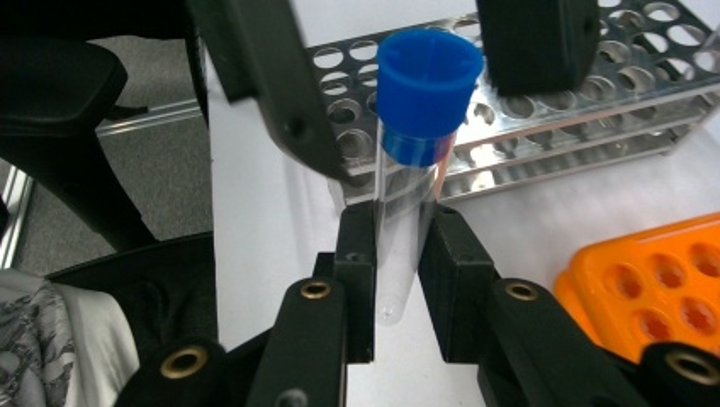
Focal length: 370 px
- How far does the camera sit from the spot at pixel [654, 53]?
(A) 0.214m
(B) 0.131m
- A
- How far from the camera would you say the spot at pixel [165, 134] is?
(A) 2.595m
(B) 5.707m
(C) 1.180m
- C
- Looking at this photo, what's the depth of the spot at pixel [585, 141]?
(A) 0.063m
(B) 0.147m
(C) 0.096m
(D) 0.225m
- D
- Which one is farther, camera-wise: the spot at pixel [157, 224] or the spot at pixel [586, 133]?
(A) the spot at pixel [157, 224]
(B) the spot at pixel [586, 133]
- A
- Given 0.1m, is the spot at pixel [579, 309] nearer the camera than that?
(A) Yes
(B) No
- B
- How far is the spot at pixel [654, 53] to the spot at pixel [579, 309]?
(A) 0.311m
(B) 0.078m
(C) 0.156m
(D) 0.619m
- C
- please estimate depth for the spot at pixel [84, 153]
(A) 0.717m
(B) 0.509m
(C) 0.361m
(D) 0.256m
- C
